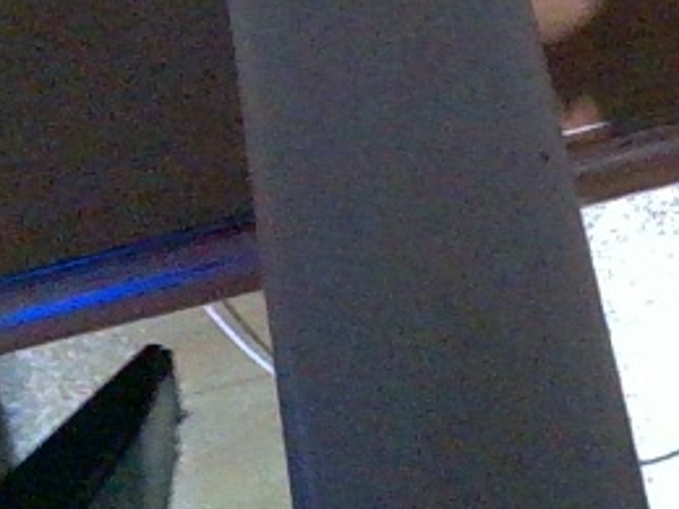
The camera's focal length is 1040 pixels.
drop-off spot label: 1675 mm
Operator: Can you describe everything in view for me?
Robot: A wide, dark grey bar runs from top to bottom in front of a dark brown, flat surface whose edge has a blue glint on the left. Below that edge there is a pale floor-like area with a light cable and a black, wedge-shaped object at the lower left. The right side is very bright, with a thin dark line near the bottom, and the whole picture is blurry and grainy.
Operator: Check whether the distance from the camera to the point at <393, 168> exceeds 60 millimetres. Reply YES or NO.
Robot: YES
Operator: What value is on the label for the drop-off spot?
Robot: The drop-off spot is labelled 1675 mm.
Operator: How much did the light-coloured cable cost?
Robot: I can't tell from a photo.
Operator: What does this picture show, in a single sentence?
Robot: It's a grainy close view of a broad grey bar crossing in front of a dark, flat surface, with a pale area and a black wedge-shaped object below.
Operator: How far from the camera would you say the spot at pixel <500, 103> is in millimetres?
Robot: Close to 86 millimetres.
